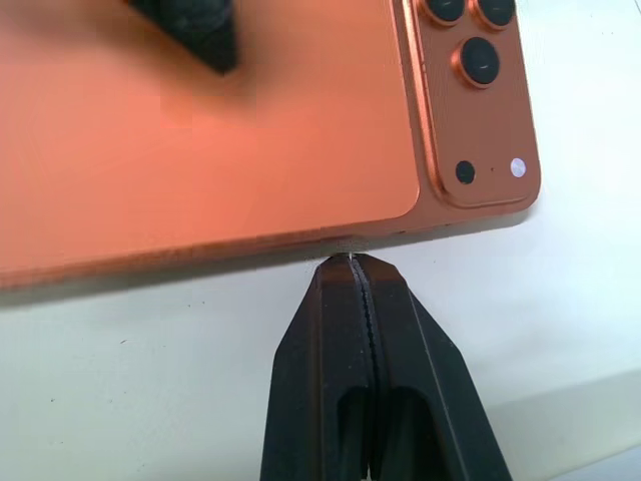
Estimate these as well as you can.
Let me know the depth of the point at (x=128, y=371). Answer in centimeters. 8.8 centimeters.
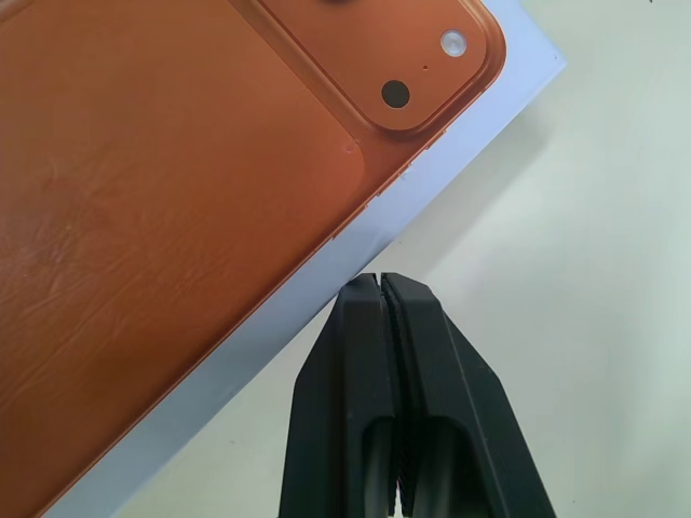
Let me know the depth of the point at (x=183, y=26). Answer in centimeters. 9.8 centimeters.
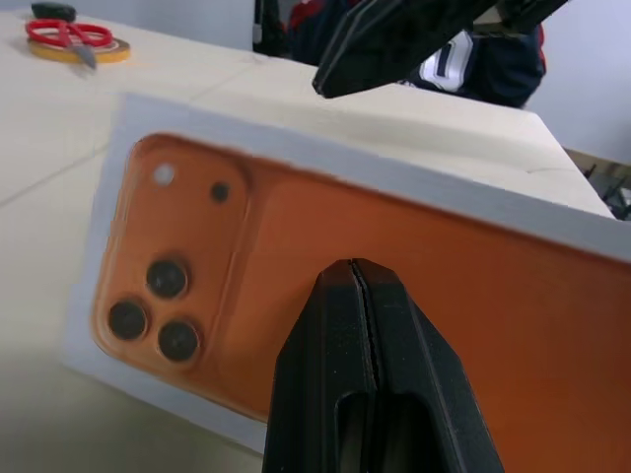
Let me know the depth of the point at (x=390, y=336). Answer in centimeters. 6.5 centimeters.
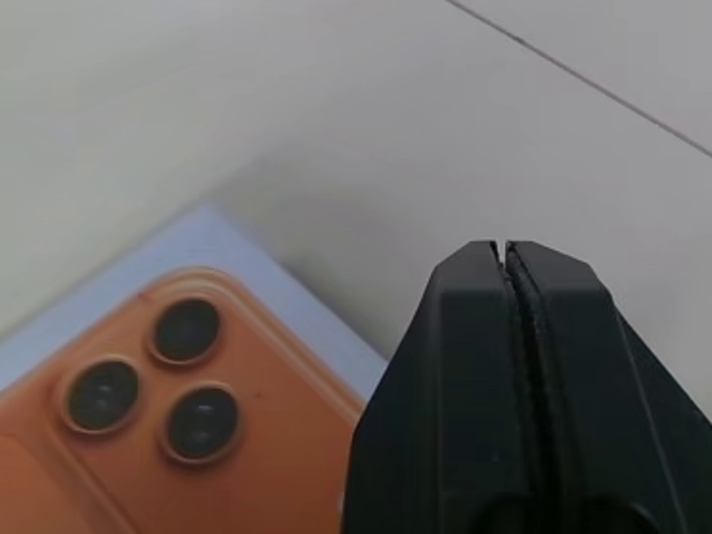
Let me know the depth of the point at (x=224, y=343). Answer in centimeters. 16.3 centimeters.
